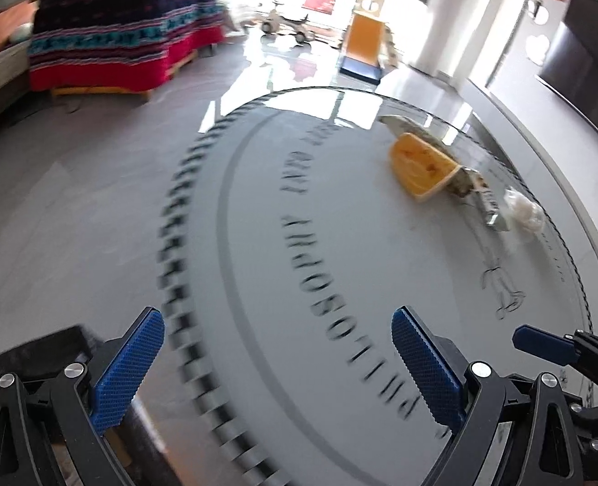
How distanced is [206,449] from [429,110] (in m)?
2.422

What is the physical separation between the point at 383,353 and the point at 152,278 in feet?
1.933

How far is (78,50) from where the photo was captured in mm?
742

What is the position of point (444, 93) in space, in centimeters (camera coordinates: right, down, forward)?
(163.1, -161.1, 247.6)

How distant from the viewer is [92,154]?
799 mm

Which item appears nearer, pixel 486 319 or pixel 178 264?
pixel 178 264

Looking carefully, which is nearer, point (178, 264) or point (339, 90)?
point (178, 264)

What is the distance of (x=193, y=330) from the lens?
0.587ft

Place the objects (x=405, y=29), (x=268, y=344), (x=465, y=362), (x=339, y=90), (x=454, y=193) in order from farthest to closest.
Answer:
(x=405, y=29)
(x=339, y=90)
(x=454, y=193)
(x=268, y=344)
(x=465, y=362)

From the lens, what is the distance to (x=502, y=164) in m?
0.544

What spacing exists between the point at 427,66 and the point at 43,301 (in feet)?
12.768

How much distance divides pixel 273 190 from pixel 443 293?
0.201 meters

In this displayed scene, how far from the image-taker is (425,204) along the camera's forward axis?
0.335 m

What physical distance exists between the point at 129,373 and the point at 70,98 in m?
1.667

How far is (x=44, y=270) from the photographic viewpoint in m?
0.519

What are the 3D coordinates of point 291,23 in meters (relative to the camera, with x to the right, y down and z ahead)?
(-0.025, -2.049, 2.055)

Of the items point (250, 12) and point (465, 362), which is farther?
point (250, 12)

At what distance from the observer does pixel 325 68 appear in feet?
6.117

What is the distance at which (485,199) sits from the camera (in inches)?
14.15

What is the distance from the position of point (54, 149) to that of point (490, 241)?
4.479 ft

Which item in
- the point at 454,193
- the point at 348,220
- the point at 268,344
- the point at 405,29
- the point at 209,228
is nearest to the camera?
the point at 268,344

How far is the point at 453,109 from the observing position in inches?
85.56

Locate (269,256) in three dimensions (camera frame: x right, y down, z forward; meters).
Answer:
(-0.024, 0.011, 0.232)
